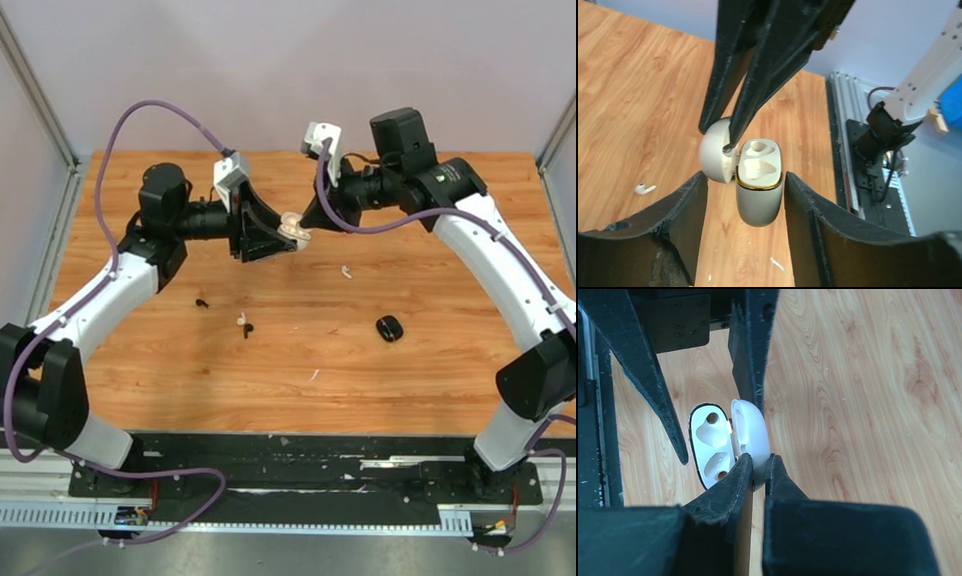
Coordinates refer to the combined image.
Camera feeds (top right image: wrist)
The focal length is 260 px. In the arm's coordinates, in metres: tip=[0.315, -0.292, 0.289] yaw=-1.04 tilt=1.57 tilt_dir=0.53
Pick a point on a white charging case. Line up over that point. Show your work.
White charging case: at (759, 203)
Going straight down, the gripper lands at: (746, 176)
Gap right in the image ≈ 0.002 m
Gap up in the image ≈ -0.028 m
Image right, in the arm's axes = (cos(yaw), sin(yaw)) = (cos(-1.04), sin(-1.04)) = (0.506, -0.862)
Image up, in the arm's axes = (-sin(yaw), cos(yaw)) = (0.862, 0.506)
Move = gap right × image right + gap up × image up = 0.002 × (0.506, -0.862) + (-0.028) × (0.862, 0.506) = (-0.023, -0.016) m
Target = tip + move = (0.315, -0.292) + (-0.023, -0.016) = (0.292, -0.308) m
Length of the move = √((-0.023)² + (-0.016)²) = 0.028 m
Lined up to begin with (within 0.02 m)? 0.028 ≥ 0.02, so no
